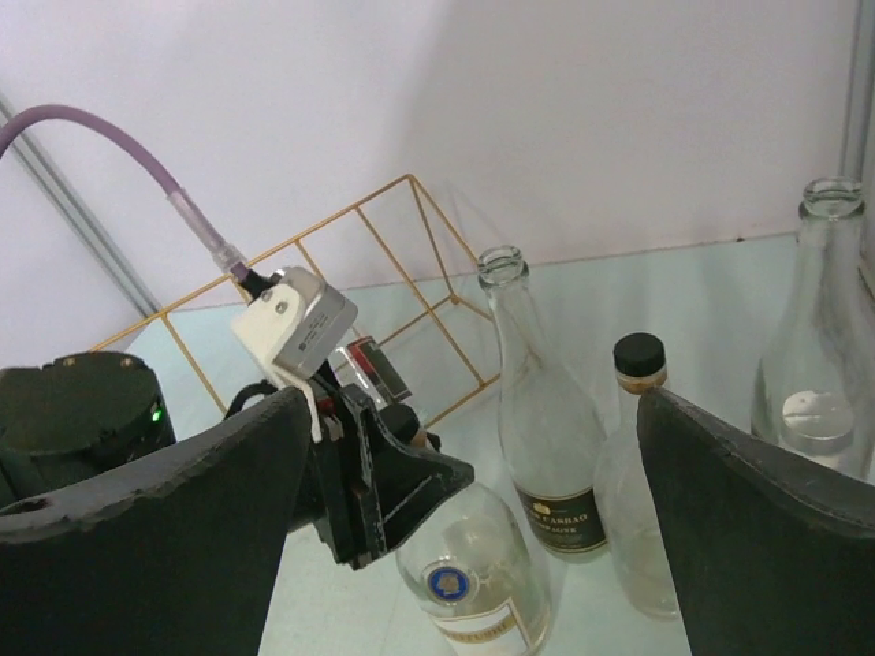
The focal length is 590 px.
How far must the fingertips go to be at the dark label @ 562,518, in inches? Around 13.7 inches, I'd say.
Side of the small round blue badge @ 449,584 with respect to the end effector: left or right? I'd say left.
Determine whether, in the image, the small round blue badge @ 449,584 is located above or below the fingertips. The small round blue badge @ 449,584 appears below the fingertips in the image.
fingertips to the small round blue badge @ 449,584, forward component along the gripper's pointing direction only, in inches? About 1.4 inches.
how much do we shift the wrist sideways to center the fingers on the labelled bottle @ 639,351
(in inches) From here, 3.7 inches to the right.
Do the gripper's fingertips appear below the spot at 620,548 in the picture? No.
